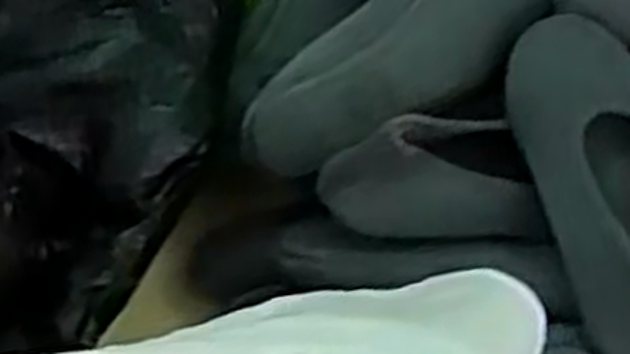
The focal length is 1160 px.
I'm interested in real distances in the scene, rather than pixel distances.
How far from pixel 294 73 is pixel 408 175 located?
0.360 feet

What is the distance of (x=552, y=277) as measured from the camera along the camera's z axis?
0.756 metres

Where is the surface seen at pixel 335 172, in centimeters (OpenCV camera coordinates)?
(1.3, -0.3, 73.0)

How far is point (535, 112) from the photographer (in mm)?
765

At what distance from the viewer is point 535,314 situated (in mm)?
495

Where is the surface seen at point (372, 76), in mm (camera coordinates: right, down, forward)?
(38, -66, 772)

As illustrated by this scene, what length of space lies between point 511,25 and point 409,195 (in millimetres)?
167

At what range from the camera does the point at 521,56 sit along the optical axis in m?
0.782

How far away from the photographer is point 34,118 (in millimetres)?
726

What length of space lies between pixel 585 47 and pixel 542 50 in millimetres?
31

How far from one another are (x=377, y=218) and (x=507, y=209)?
8.5 cm

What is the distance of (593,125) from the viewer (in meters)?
0.766

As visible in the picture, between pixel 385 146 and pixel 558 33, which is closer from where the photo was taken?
pixel 385 146

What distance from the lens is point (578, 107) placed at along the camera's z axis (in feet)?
2.525

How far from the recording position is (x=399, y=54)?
0.771m

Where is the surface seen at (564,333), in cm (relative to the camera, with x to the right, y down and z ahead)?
(15.4, 9.7, 73.3)

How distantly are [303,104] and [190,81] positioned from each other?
0.249ft

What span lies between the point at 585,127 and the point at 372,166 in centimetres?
14.7

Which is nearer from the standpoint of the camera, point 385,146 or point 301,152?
point 385,146

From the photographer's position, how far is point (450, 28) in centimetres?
78.6
